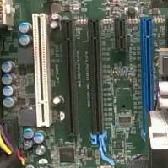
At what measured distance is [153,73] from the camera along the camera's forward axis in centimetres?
26.0

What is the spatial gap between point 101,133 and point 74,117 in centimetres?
2.6

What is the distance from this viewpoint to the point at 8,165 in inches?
8.62

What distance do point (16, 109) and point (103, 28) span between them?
0.093 m

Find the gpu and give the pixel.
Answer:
(164, 133)

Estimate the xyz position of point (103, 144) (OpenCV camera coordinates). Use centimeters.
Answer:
(1.6, 4.7, 26.0)

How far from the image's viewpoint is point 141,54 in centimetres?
26.0

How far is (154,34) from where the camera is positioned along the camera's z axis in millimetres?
259

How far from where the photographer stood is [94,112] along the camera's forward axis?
26.6cm

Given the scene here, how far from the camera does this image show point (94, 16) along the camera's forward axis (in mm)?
264

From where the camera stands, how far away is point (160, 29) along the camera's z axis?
25.8 centimetres

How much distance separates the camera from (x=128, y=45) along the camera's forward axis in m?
0.263

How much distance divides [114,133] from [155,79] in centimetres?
5.5

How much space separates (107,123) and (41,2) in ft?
0.357

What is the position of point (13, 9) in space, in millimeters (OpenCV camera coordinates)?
(-51, -56, 259)
